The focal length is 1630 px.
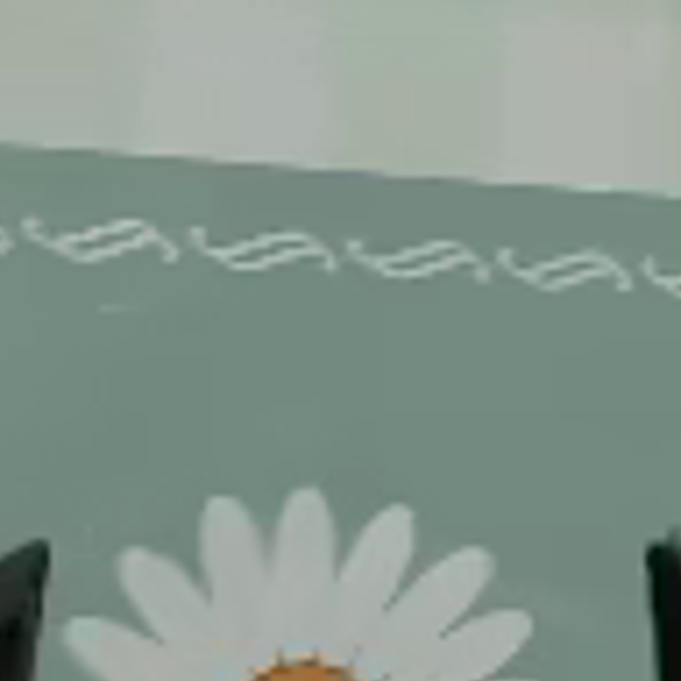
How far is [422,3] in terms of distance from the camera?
1.199 feet

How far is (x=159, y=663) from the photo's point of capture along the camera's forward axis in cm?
37.2

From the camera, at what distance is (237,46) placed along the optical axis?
35.6cm

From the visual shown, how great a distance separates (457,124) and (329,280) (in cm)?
4.7

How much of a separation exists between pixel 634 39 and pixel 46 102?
0.138m

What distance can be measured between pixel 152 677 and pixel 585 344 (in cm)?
12.7

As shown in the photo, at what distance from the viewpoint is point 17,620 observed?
0.180 meters

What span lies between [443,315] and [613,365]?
46mm

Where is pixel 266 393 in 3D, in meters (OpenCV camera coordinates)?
(-0.017, 0.012, 0.370)

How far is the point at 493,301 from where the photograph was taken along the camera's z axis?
0.382 meters

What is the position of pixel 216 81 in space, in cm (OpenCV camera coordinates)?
(-2.7, -5.7, 35.6)

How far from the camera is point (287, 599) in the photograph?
37.8cm

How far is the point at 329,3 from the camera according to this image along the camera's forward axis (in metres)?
0.360

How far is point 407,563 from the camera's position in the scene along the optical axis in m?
0.385

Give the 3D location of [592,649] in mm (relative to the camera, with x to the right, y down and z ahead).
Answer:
(61, 75, 401)

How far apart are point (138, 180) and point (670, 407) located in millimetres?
142

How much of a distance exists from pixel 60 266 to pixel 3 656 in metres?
0.185

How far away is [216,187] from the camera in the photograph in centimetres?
36.0
